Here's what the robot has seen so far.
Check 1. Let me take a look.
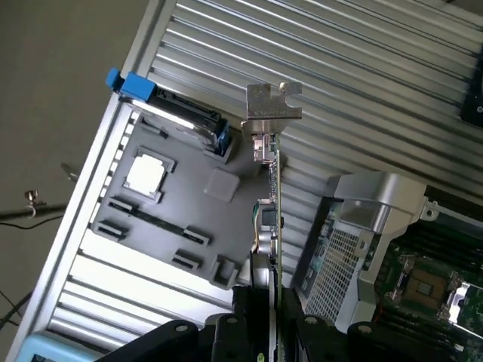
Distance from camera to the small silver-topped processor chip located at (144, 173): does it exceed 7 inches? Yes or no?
Yes.
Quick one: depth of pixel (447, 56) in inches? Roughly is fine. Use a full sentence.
In camera coordinates, pixel (447, 56) has a depth of 18 inches.
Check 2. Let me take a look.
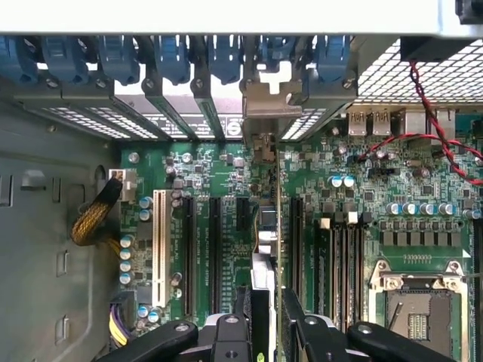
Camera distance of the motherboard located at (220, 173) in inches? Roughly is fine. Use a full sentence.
Measured from the camera, the motherboard located at (220, 173) is 9 inches away.
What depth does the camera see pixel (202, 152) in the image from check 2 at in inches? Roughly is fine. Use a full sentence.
Pixel (202, 152) in the image from check 2 lies at roughly 9 inches from the camera.
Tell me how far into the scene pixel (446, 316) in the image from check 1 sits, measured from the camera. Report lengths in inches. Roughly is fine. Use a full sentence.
The camera is separated from pixel (446, 316) in the image from check 1 by 16 inches.
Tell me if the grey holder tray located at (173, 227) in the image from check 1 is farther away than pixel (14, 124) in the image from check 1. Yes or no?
No.
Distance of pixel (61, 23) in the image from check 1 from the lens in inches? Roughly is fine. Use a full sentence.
The depth of pixel (61, 23) in the image from check 1 is 50 inches.
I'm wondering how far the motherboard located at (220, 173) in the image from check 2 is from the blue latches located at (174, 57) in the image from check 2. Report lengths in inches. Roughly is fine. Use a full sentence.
In the real scene, the blue latches located at (174, 57) in the image from check 2 and the motherboard located at (220, 173) in the image from check 2 are separated by 5 inches, point to point.
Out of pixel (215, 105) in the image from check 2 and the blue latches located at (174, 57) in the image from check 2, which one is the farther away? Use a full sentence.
Comparing how far pixel (215, 105) in the image from check 2 and the blue latches located at (174, 57) in the image from check 2 are from the camera, the farther is pixel (215, 105) in the image from check 2.
